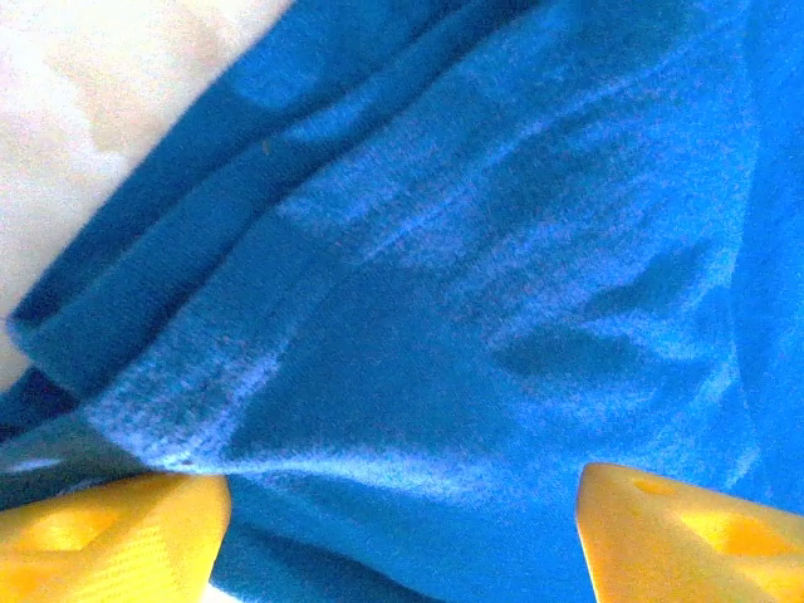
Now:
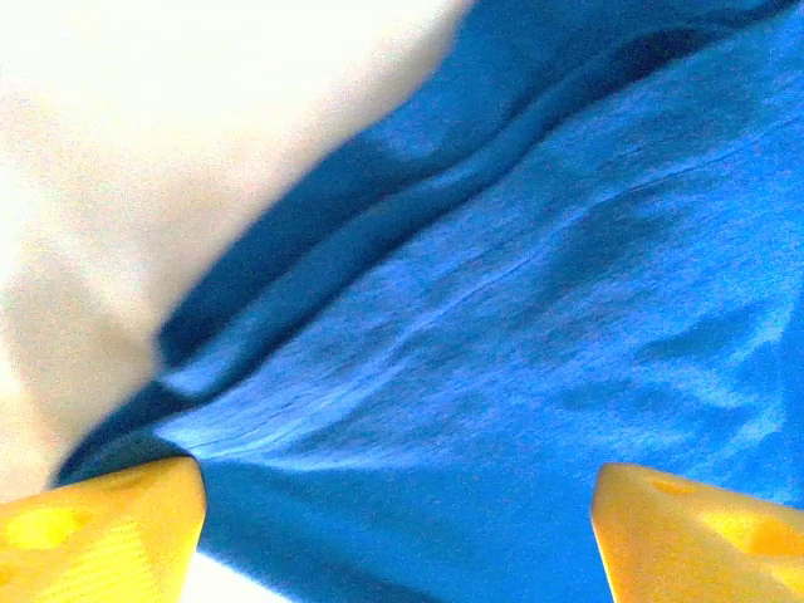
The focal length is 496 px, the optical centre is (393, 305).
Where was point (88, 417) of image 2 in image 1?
out of view
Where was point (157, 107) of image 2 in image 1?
out of view
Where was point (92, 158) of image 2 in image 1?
out of view
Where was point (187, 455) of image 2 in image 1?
moved
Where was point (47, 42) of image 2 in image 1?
out of view
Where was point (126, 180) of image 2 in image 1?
out of view
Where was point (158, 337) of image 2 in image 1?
moved
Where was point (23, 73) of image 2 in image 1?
out of view
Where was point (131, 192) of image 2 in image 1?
out of view
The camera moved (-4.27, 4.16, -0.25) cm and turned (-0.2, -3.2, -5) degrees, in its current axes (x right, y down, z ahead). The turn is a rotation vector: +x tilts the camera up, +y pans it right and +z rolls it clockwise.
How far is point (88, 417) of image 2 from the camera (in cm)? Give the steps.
Match in image 1: out of view, so can't triangulate
Depth by eye: about 8.6 cm
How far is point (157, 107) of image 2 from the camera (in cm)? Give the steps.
Match in image 1: out of view, so can't triangulate
Depth by eye: about 7.3 cm
